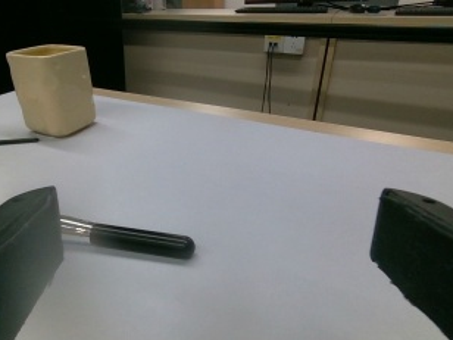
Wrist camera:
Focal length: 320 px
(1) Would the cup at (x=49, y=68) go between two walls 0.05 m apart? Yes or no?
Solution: no
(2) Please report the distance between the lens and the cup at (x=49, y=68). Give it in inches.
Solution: 15.4 in
